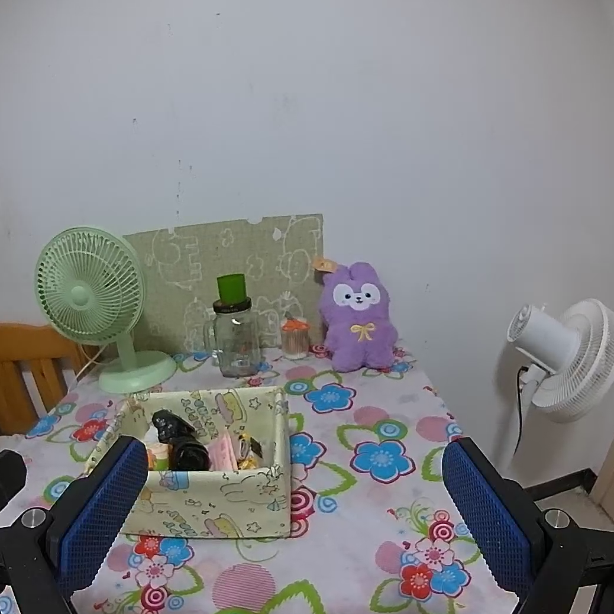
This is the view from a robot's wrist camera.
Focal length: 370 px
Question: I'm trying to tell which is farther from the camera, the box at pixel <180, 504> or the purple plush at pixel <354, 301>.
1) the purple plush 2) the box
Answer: 1)

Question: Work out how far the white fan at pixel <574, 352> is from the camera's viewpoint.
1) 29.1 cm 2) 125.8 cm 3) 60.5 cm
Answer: 3)

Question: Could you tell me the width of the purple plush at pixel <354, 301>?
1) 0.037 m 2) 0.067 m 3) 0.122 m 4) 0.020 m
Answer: 3)

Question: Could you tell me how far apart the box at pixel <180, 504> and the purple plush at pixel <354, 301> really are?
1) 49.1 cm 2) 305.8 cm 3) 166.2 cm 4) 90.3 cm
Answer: 1)

